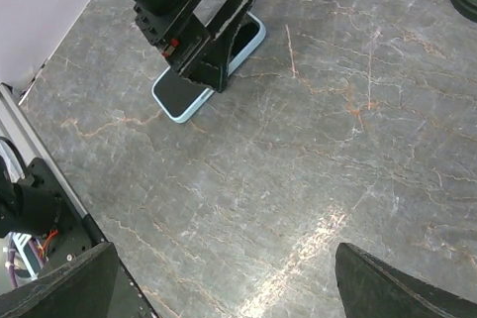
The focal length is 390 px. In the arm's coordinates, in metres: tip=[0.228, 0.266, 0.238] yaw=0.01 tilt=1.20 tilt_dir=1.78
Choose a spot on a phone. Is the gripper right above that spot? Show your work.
Phone: at (178, 95)
Where the gripper would land: (347, 285)
Offset right in the picture ≈ -0.175 m
Offset up in the picture ≈ 0.230 m
Picture right, in the arm's axes = (cos(yaw), sin(yaw)) = (cos(0.01), sin(0.01)) = (1.000, 0.010)
Picture up, in the arm's axes = (-sin(yaw), cos(yaw)) = (-0.010, 1.000)
Move = offset right · picture right + offset up · picture up = -0.175 · (1.000, 0.010) + 0.230 · (-0.010, 1.000) = (-0.177, 0.228) m
New position = tip + move = (0.228, 0.266) + (-0.177, 0.228) = (0.051, 0.494) m
Length of the move = √((-0.177)² + 0.228²) = 0.289 m
Lined up (within 0.02 m)? 0.289 ≥ 0.02, so no
